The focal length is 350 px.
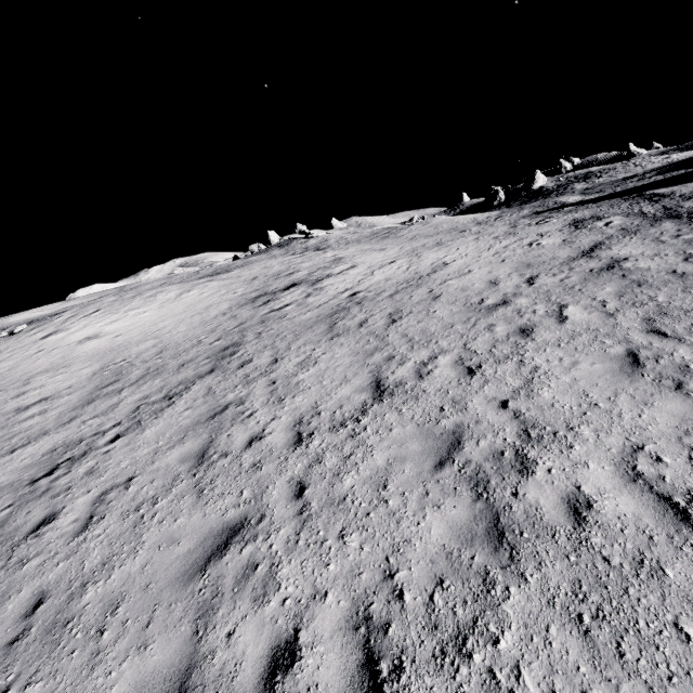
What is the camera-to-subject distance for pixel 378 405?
7582mm

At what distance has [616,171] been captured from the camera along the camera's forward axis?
4756 centimetres

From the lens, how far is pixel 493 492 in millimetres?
5078

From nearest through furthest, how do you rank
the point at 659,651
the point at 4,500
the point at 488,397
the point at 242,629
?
the point at 659,651 < the point at 242,629 < the point at 488,397 < the point at 4,500

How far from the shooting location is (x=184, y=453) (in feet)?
25.1

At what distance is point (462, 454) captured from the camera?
584 centimetres

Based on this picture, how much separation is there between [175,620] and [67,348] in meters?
15.4

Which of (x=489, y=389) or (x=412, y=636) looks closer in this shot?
(x=412, y=636)

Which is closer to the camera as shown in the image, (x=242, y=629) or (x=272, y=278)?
(x=242, y=629)

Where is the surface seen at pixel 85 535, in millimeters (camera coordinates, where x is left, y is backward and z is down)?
(4643, -6152, 3355)

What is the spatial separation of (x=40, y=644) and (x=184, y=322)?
1327 cm

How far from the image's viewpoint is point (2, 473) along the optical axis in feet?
28.0

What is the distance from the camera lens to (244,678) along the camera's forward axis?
376 cm

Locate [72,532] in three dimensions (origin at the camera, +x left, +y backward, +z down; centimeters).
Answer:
(499, -630, 337)

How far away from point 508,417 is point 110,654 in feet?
22.1

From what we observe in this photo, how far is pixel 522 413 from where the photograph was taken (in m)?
6.38

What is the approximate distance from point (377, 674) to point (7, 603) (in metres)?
5.79

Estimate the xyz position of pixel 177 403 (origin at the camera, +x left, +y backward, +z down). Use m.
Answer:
(4.78, -9.77, 1.60)

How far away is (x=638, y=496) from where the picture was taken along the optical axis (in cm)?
454

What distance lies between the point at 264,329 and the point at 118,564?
362 inches

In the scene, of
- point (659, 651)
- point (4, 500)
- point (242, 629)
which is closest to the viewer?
point (659, 651)

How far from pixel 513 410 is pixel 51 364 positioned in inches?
677

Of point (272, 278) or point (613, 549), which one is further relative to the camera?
point (272, 278)
